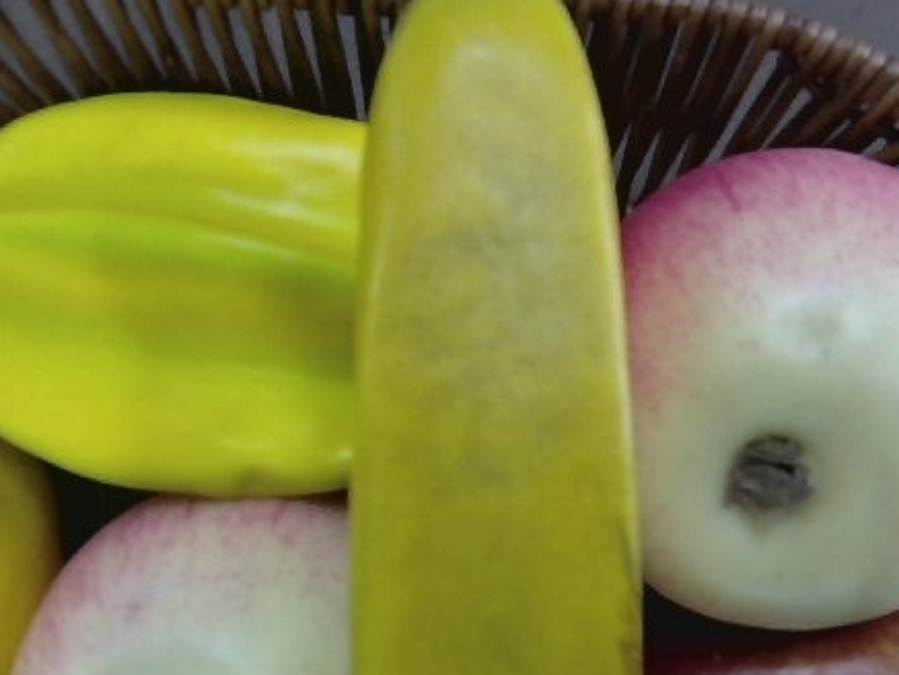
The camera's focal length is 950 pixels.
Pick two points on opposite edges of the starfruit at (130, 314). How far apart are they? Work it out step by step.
Actual size: about 6.8 cm
Endpoints: (123, 485), (141, 94)
Size in the image = sqrt((141 - 123)^2 + (485 - 94)^2) = 391 px
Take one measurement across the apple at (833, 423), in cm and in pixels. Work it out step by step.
Actual size: about 7.6 cm
Endpoints: (817, 152), (845, 622)
Size in the image = sqrt((845 - 817)^2 + (622 - 152)^2) = 471 px
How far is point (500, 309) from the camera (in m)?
0.116
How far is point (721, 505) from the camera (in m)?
0.145
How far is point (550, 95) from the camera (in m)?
0.121
